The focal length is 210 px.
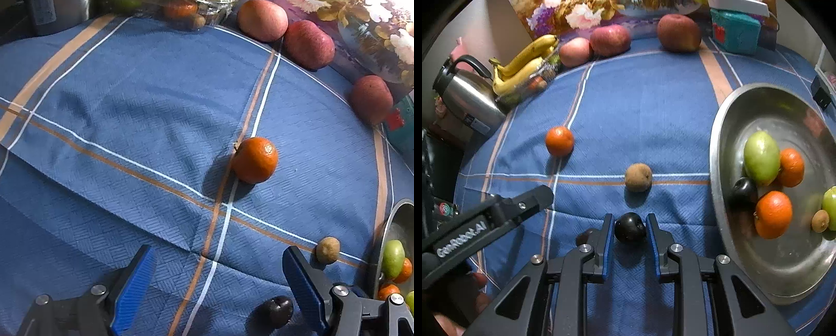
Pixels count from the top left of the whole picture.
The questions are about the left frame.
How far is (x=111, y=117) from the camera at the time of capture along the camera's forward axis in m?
0.162

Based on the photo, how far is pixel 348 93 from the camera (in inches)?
11.03

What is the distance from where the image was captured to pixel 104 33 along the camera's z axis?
0.199 metres

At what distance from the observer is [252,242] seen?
0.151 metres

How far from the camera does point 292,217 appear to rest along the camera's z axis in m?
0.170

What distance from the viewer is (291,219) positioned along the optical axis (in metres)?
0.169

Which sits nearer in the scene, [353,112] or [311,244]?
[311,244]

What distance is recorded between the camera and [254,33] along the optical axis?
24.6cm

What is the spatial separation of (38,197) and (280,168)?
0.207 meters

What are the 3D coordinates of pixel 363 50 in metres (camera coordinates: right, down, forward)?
(0.262, -0.214, 0.247)

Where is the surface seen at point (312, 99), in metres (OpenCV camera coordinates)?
(0.133, -0.091, 0.236)

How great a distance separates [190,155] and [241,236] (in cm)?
7.5

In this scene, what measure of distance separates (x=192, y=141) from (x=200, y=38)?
15.0cm

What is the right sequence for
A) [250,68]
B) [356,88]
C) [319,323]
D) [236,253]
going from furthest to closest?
[356,88], [250,68], [236,253], [319,323]

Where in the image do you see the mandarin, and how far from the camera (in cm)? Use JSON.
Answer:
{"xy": [254, 159], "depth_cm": 14.7}

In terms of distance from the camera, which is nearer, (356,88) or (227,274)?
(227,274)

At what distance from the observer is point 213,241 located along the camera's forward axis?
0.145 metres
